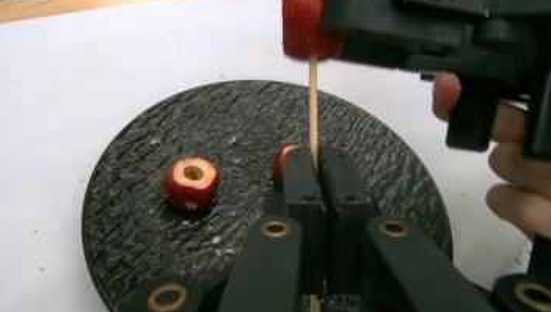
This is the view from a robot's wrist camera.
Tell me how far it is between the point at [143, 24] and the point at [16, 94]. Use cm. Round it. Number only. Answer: 14
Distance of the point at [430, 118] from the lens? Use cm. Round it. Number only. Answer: 31
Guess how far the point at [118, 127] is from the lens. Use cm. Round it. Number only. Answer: 25
